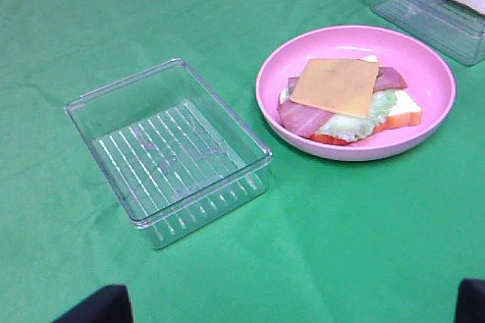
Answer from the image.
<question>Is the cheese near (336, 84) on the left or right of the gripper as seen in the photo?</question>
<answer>Right</answer>
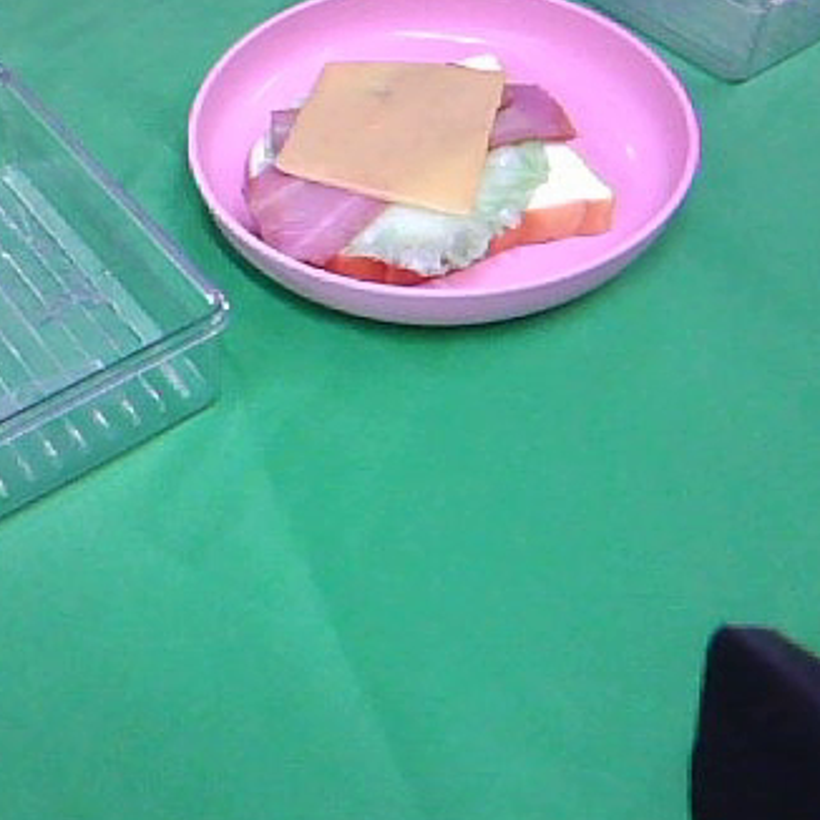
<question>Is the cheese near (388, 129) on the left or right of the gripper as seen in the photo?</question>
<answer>Right</answer>
